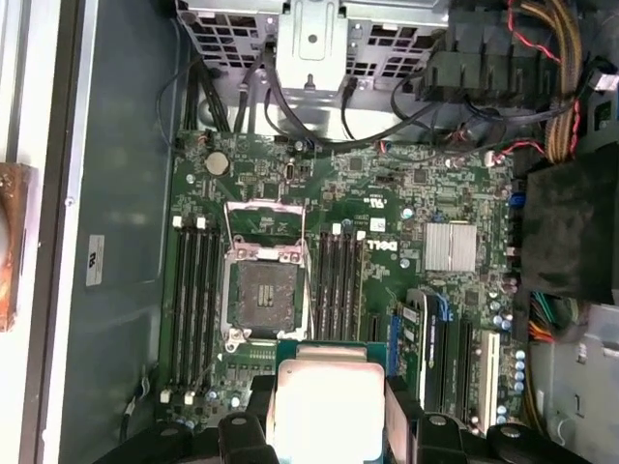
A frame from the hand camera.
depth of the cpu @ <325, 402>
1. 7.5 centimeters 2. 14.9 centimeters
2
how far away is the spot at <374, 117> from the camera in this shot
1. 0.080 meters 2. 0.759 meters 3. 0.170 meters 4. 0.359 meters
4
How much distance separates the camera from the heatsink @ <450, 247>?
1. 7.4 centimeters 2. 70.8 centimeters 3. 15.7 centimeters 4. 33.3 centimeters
4
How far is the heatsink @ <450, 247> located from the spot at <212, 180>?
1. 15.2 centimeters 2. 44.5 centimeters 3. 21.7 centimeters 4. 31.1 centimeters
3
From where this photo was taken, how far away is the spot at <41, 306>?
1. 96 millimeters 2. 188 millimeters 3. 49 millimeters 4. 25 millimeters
2
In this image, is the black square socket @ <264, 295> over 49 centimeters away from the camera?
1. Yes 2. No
2
